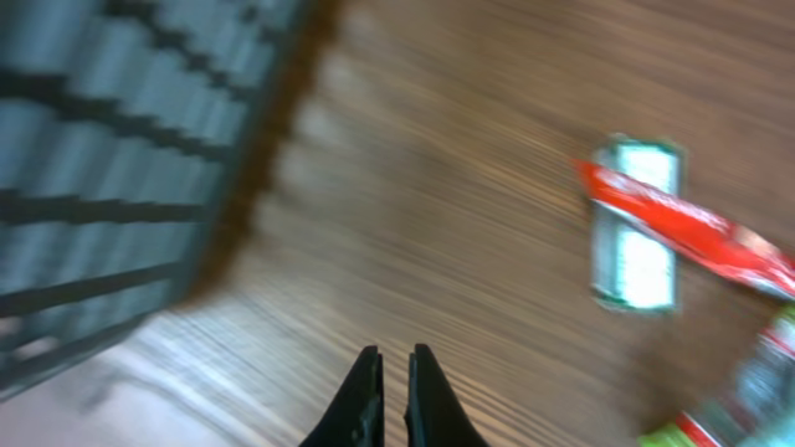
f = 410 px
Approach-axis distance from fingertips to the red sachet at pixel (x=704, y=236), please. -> roughly 4.8 inches
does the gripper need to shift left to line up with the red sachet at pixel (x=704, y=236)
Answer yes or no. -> no
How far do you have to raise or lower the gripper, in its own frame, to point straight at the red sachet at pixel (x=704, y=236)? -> 1.2 inches down
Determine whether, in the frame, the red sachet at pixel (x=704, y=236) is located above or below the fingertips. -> above
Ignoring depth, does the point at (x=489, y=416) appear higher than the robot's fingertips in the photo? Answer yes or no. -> no
